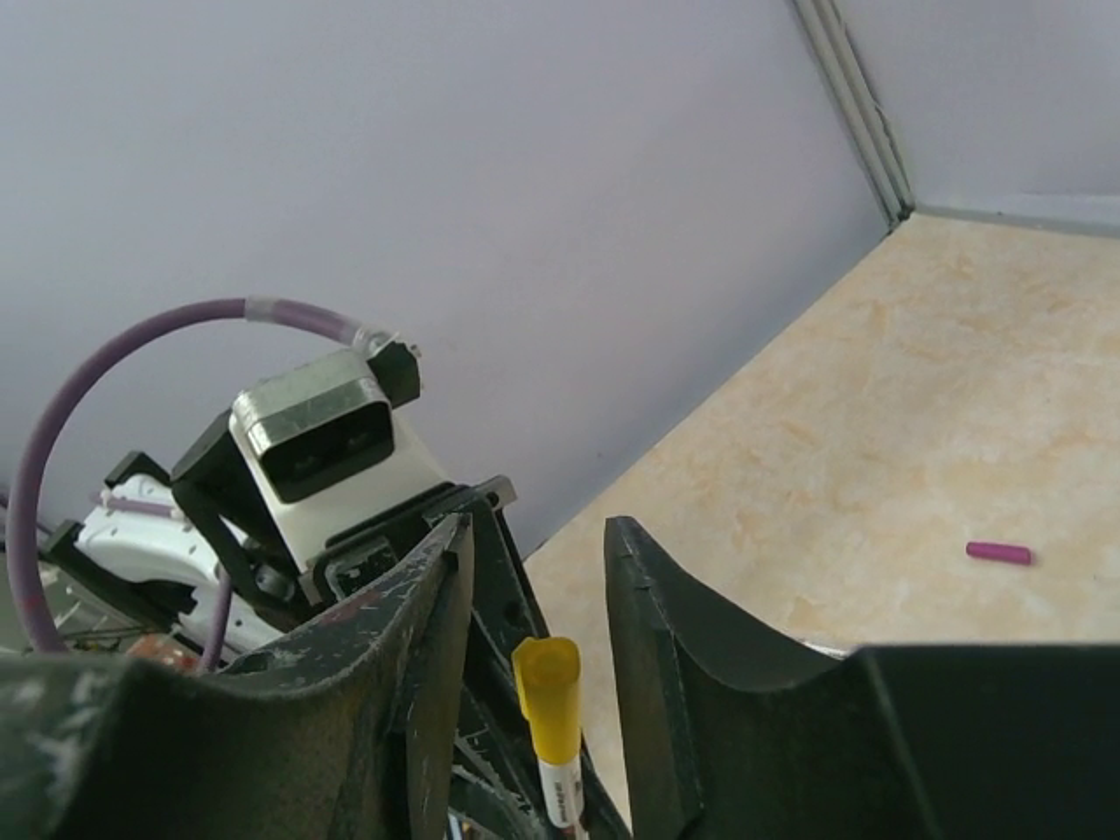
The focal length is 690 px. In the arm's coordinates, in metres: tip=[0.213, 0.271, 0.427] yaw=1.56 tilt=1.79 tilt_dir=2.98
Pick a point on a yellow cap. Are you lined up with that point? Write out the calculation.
Yellow cap: pixel (546, 664)
Where the gripper would land if lowered straight down: below the image
Gap right in the image: about -0.007 m
Gap up in the image: about -0.028 m (measured parallel to the ground, though from here the point appears above the landing spot)
Image right, in the arm's axes = (cos(yaw), sin(yaw)) = (cos(1.56), sin(1.56)) = (0.011, 1.000)
Image up, in the arm's axes = (-sin(yaw), cos(yaw)) = (-1.000, 0.011)
Move = gap right * image right + gap up * image up = -0.007 * (0.011, 1.000) + (-0.028) * (-1.000, 0.011) = (0.028, -0.007) m
New position = tip + move = (0.213, 0.271) + (0.028, -0.007) = (0.241, 0.264) m
Length of the move = sqrt(0.028^2 + (-0.007)^2) = 0.029 m
Lined up (within 0.02 m)? 0.029 >= 0.02, so no
